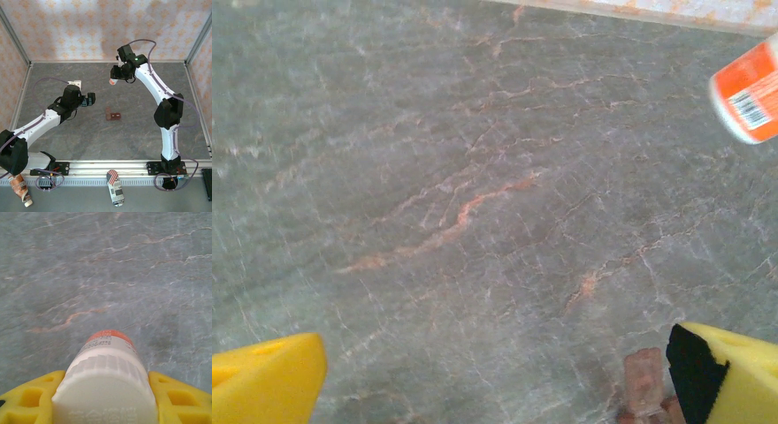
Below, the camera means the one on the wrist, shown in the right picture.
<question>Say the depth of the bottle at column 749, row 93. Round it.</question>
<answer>about 16cm</answer>
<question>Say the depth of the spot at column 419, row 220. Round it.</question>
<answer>about 27cm</answer>
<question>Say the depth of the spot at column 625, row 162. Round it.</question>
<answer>about 34cm</answer>
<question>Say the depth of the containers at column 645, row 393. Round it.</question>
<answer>about 22cm</answer>
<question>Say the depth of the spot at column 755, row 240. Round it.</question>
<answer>about 34cm</answer>
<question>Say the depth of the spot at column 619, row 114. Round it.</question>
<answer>about 37cm</answer>
